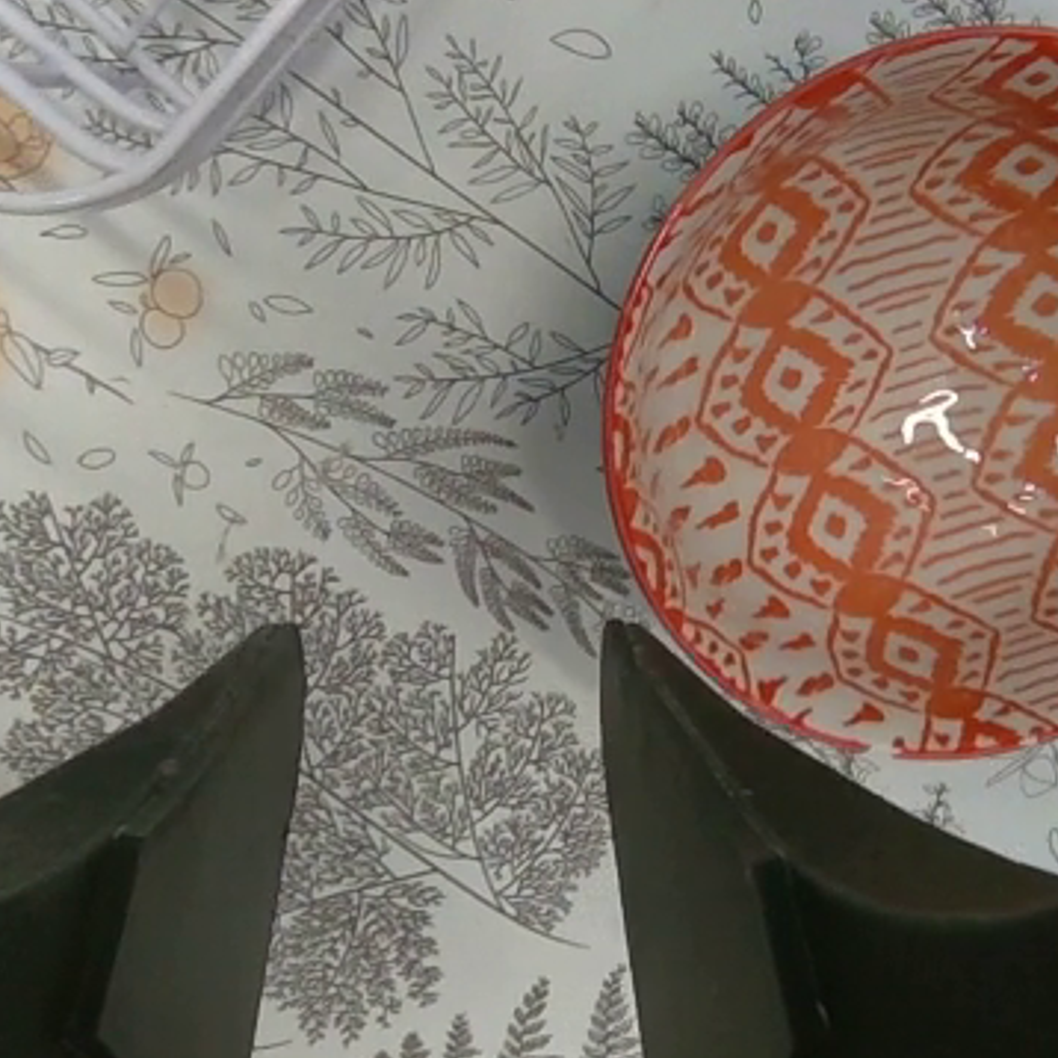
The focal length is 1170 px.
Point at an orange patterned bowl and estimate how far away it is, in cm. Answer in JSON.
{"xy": [967, 415], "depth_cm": 22.8}
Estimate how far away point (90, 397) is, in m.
0.234
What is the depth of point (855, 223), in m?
0.217
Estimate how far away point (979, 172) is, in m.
0.208
